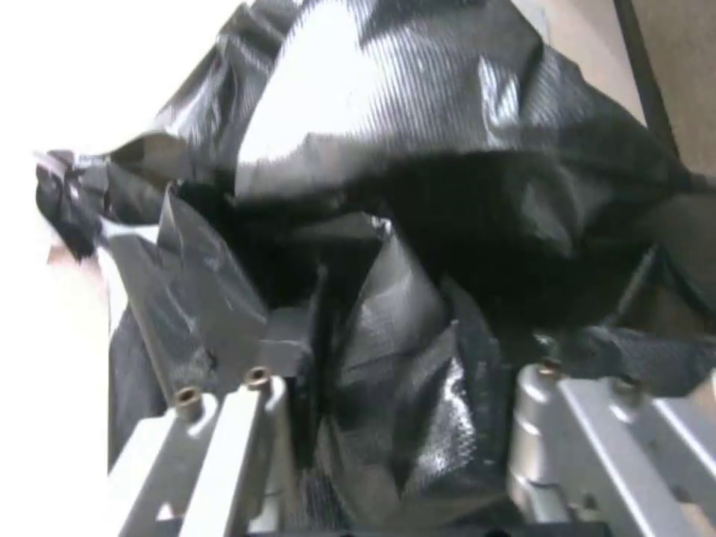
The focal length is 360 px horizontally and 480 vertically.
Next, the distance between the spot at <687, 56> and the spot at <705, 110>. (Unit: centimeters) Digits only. 10
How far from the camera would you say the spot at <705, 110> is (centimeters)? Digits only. 61
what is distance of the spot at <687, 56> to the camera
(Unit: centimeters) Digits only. 65
